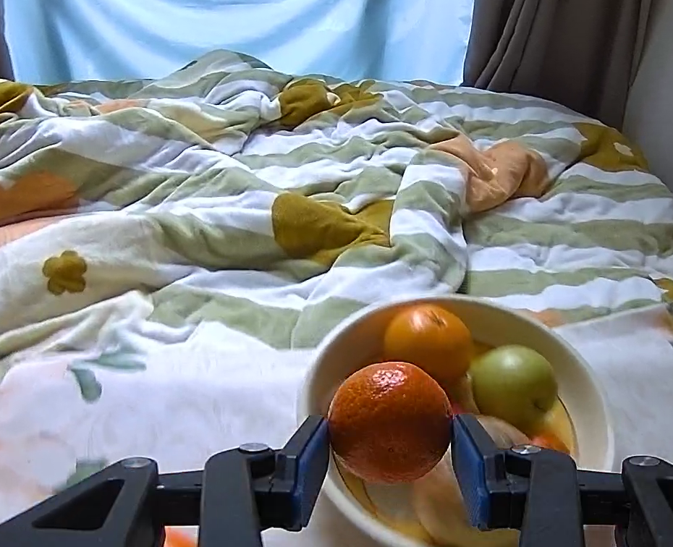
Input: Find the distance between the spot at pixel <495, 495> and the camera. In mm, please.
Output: 98 millimeters
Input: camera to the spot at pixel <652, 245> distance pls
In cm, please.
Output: 79.2 centimeters
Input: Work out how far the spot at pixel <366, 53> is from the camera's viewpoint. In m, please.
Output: 1.429 meters
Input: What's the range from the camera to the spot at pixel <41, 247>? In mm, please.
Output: 670 millimeters
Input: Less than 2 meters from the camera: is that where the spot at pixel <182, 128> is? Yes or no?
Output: Yes
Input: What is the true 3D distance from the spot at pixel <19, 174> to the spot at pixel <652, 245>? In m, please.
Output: 1.036 meters
